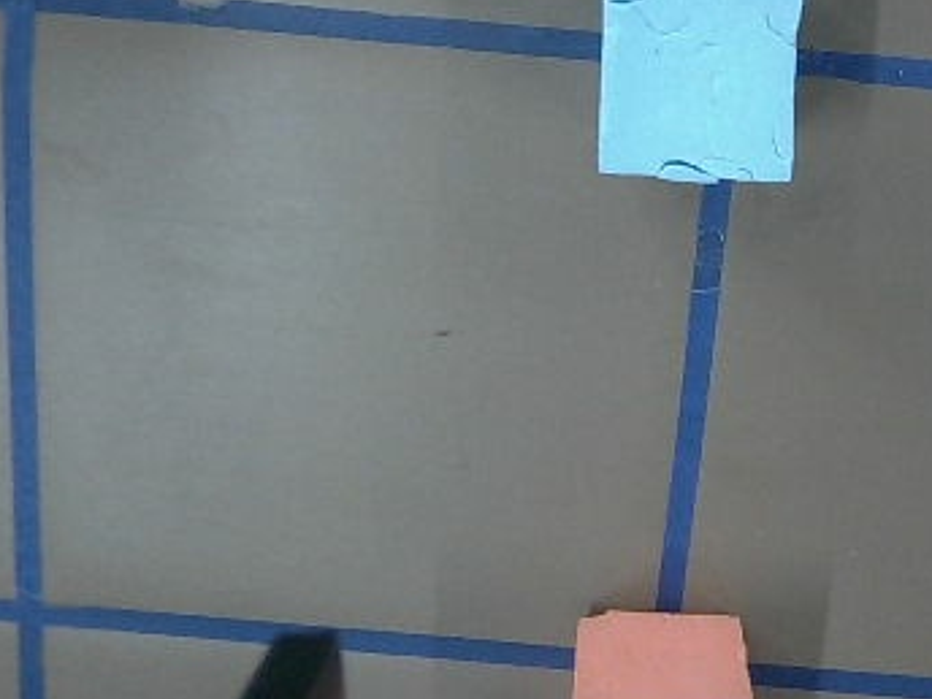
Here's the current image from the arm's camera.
**How far ahead, along the approach direction, is the block at <694, 36> from the gripper fingers?
a. 0.219 m
b. 0.120 m**
a

**Looking at the wrist camera feed, what's the up/down separation between the block at <694, 36> and the gripper's pointing line?
a. 0.082 m down
b. 0.082 m up**
b

